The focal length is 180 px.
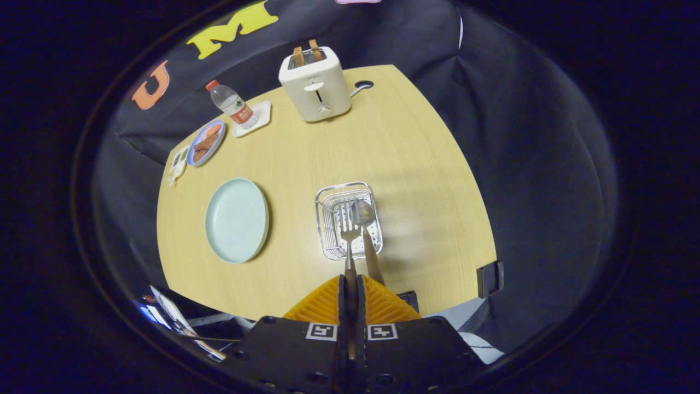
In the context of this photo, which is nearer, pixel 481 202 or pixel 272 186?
pixel 481 202

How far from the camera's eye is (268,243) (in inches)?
12.39

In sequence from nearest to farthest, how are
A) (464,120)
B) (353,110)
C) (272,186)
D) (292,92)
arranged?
(292,92), (272,186), (353,110), (464,120)

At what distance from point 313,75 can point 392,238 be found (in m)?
0.378

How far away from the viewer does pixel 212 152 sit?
399 millimetres

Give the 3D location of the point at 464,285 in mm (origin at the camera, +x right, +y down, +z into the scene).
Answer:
(205, 181, 246)

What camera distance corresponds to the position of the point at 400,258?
28.1 centimetres

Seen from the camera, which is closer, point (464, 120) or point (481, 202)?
point (481, 202)

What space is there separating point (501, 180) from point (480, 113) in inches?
14.22

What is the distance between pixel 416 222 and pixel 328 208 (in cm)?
16.0

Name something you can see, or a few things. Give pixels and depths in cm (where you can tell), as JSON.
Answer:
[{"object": "fork", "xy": [349, 230]}, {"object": "spoon", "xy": [365, 216]}, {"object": "pale blue plate", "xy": [237, 220], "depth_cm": 33.4}, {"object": "white toaster", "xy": [316, 83], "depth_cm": 26.0}, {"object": "wooden table", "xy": [415, 164], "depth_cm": 33.8}, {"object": "water bottle", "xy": [231, 104]}]

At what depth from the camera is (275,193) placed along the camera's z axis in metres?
0.347

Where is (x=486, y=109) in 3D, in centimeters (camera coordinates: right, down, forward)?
(55.5, -44.5, 47.3)

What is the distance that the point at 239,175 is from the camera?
1.233 ft

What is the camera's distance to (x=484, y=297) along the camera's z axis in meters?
0.210

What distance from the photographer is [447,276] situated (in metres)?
0.259

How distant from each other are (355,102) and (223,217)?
18.93 inches

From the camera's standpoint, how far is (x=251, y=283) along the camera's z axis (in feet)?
0.951
